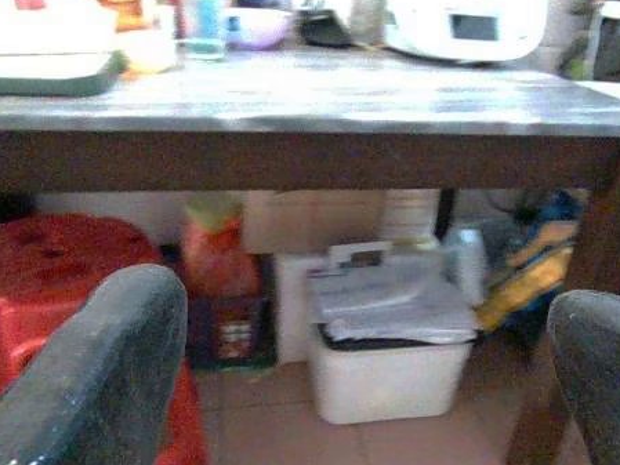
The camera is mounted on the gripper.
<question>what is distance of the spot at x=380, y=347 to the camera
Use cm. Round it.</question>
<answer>I'd say 106 cm.</answer>
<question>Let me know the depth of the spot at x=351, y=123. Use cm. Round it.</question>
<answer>61 cm from the camera.</answer>
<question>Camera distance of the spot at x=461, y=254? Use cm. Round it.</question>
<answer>124 cm.</answer>
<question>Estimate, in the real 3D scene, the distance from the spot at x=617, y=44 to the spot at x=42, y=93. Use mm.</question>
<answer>It's about 1060 mm.</answer>
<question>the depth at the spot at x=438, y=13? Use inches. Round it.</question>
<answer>That's 39 in.</answer>
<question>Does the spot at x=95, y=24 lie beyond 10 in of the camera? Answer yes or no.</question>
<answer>yes</answer>
